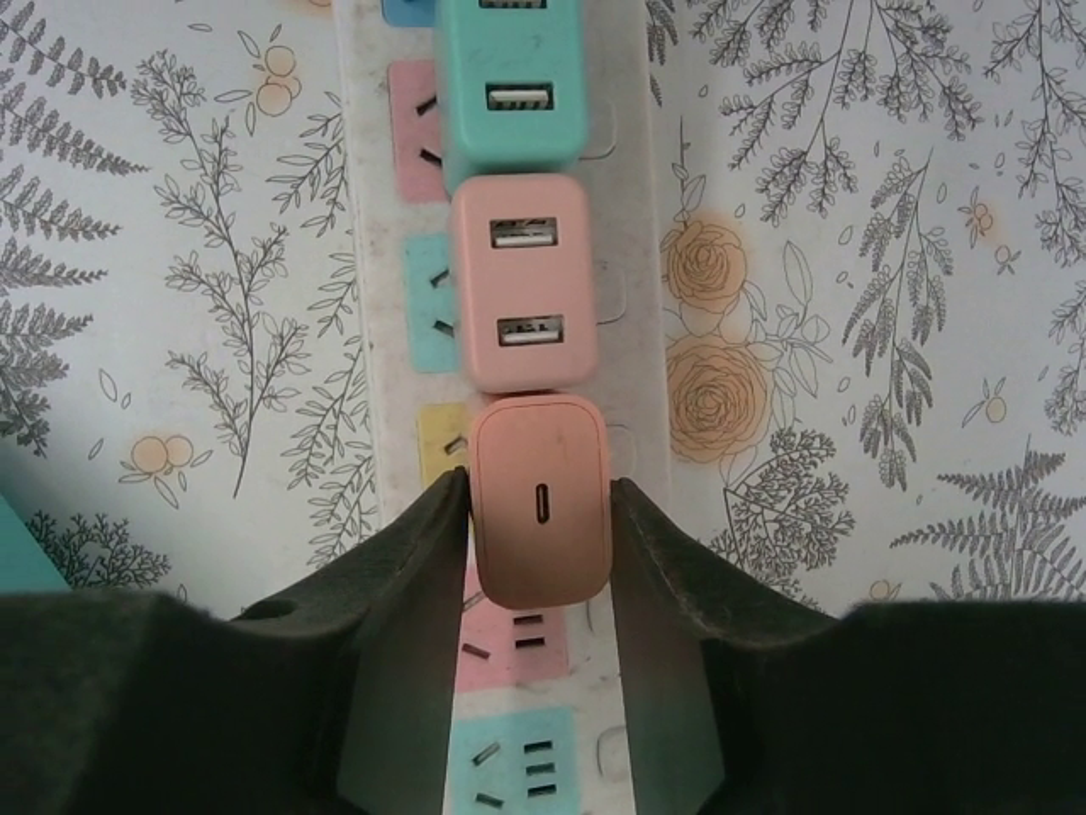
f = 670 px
In the camera's frame, with x right, y down, z forward, what is the (x, y, z) position of the power strip in centimetres? (2.3, -3.9, 17.3)
so where's the salmon plug relative to the camera? x, y, z please, in centimetres, axes x right, y down, z forward. (-0.1, 1.0, 13.0)
xyz of the pink adapter relative to the camera, in centimetres, axes x right, y down, z forward. (-0.4, -2.3, 12.4)
